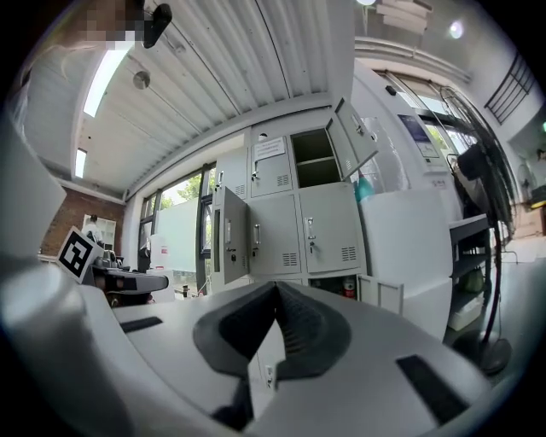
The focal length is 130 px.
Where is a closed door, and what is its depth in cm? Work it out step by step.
Pixel: (329, 230)
Edges: (304, 232), (359, 226)
Size in the image = sqrt((359 - 304)^2 + (232 - 226)^2) = 55 px
Physical size: about 27.5 cm
Distance from the camera = focal length * physical size / size in the image = 130 * 27.5 / 55 = 65.0 cm
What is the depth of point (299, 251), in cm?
63.0
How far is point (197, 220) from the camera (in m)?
1.776
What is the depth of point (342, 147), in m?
0.605
